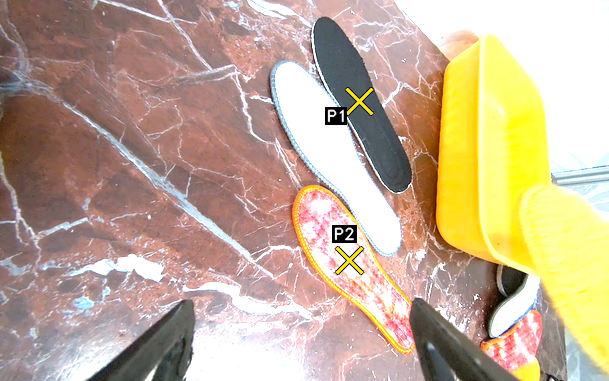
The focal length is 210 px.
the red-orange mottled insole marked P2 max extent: 9.4 in.
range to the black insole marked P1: 11.3 in.
